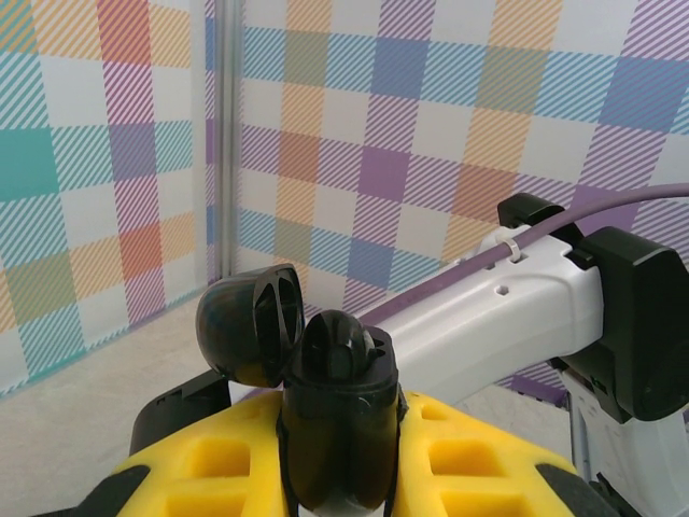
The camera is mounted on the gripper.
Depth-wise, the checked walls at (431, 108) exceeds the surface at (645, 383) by 48.1 centimeters.
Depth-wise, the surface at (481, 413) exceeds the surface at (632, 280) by 46.5 centimeters.
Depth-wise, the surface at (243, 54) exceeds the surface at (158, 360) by 13.2 centimeters.
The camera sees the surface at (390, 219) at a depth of 78.3 centimeters.
